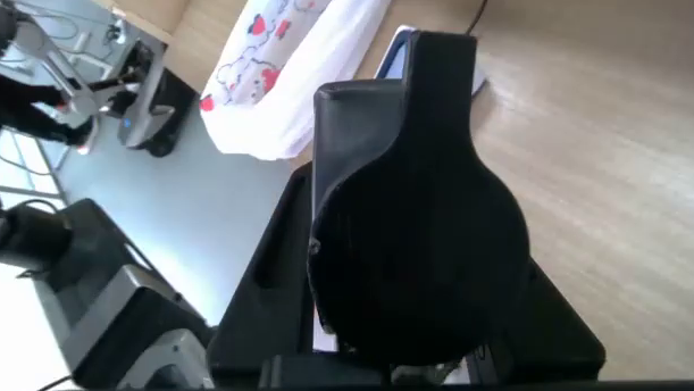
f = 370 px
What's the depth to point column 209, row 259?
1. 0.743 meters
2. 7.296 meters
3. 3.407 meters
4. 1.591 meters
4. 1.591 meters
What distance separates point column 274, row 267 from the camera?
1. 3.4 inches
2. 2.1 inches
1. 3.4 inches
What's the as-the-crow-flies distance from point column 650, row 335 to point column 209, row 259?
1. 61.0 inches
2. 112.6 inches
1. 61.0 inches
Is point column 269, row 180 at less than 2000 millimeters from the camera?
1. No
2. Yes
2. Yes
